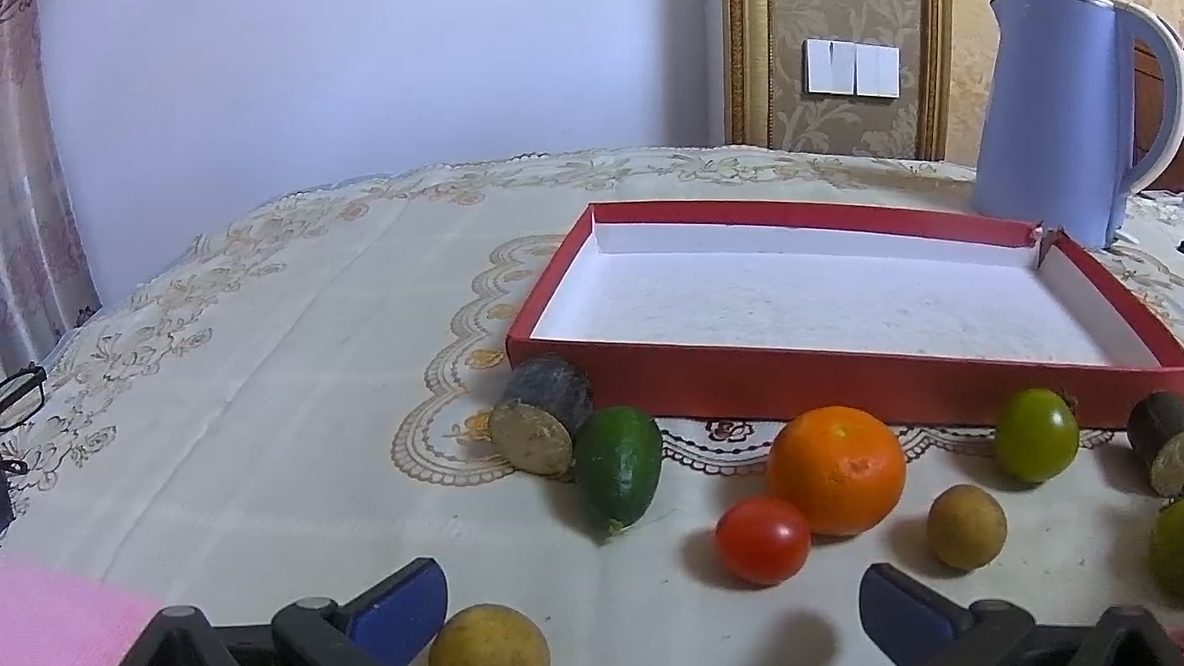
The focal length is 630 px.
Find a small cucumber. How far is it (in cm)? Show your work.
Pixel: (618, 450)
Endpoints: (618, 406), (618, 531)
Span in the image = 531 − 406 = 125 px
Real span ≈ 4.0 cm
Distance from the camera = focal length × real span ÷ span in the image = 630 × 4.0 ÷ 125 = 20.2 cm
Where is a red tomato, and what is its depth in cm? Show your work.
Pixel: (762, 537)
Endpoints: (722, 560), (806, 519)
Span in the image = √((806 − 722)² + (560 − 519)²) = 93 px
Real span ≈ 2.6 cm
Distance from the camera = focal length × real span ÷ span in the image = 630 × 2.6 ÷ 93 = 17.6 cm
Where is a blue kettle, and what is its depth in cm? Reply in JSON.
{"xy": [1056, 144], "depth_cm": 40.0}
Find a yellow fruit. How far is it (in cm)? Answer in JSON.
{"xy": [967, 522], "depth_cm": 16.6}
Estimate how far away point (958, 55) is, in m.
0.886
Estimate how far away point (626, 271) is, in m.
0.363
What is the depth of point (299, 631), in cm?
8.0
